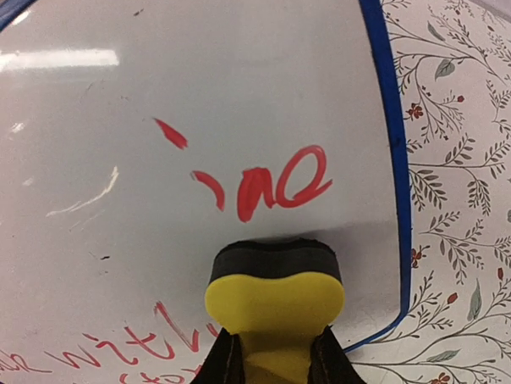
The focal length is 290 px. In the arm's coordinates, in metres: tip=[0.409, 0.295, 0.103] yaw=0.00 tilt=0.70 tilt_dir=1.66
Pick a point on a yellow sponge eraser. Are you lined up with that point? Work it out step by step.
Yellow sponge eraser: pixel (275, 303)
Spot straight below the gripper: (276, 327)
Offset right in the image ≈ 0.002 m
Offset up in the image ≈ 0.013 m
Image right, in the arm's axes = (cos(yaw), sin(yaw)) = (cos(0.00), sin(0.00)) = (1.000, 0.000)
Image up, in the arm's axes = (-sin(yaw), cos(yaw)) = (0.000, 1.000)
Move = offset right · image right + offset up · image up = 0.002 · (1.000, 0.000) + 0.013 · (0.000, 1.000) = (0.002, 0.013) m
Goal = tip + move = (0.409, 0.295) + (0.002, 0.013) = (0.411, 0.308) m
Distance to move = √(0.002² + 0.013²) = 0.013 m
Lined up (within 0.02 m)? 0.013 < 0.02, so yes
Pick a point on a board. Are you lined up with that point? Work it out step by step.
Board: pixel (195, 104)
Spot straight below the gripper: (276, 327)
Offset right in the image ≈ -0.013 m
Offset up in the image ≈ 0.060 m
Image right, in the arm's axes = (cos(yaw), sin(yaw)) = (cos(0.00), sin(0.00)) = (1.000, 0.000)
Image up, in the arm's axes = (-sin(yaw), cos(yaw)) = (0.000, 1.000)
Move = offset right · image right + offset up · image up = -0.013 · (1.000, 0.000) + 0.060 · (0.000, 1.000) = (-0.013, 0.060) m
Goal = tip + move = (0.409, 0.295) + (-0.013, 0.060) = (0.396, 0.355) m
Distance to move = √((-0.013)² + 0.060²) = 0.061 m
Lined up (within 0.02 m)? 0.061 ≥ 0.02, so no
